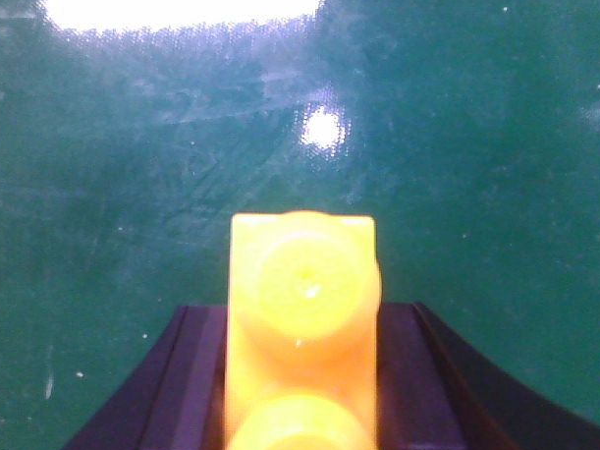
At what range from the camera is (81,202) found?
0.219 metres

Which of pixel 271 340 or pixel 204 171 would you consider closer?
pixel 271 340

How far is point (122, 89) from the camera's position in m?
0.225

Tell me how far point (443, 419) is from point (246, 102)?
0.173 metres

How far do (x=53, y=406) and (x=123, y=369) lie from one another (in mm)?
32

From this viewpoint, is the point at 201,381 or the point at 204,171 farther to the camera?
the point at 204,171

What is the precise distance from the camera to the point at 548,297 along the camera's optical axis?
0.700 feet

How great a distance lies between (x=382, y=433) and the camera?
0.305 ft

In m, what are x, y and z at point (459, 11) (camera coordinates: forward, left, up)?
(0.224, -0.074, 0.099)

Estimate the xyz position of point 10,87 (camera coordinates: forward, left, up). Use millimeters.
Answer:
(224, 133, 63)

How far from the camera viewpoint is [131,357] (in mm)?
211

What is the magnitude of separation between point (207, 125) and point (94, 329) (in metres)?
0.102

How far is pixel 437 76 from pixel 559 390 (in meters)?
0.147

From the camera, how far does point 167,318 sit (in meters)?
0.213

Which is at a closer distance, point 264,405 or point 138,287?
point 264,405

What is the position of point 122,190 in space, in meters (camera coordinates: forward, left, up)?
(0.220, 0.080, 0.016)

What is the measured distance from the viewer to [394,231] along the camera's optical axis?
0.215 metres

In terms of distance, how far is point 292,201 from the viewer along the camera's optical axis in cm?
21.8

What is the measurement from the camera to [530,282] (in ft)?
0.700

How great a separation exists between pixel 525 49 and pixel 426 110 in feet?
0.177

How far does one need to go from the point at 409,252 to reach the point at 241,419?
0.438 feet
